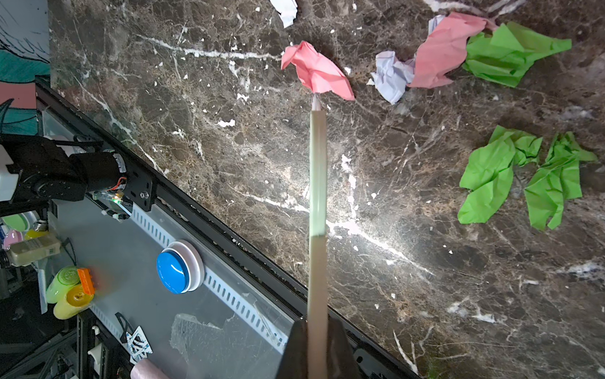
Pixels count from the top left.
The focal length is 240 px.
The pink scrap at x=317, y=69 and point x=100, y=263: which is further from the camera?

Point x=100, y=263

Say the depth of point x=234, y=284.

Approx. 15.7 in

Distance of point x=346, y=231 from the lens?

Approx. 11.6 in

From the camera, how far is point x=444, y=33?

Approx. 7.6 in

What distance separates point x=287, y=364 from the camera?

Approx. 2.7 in

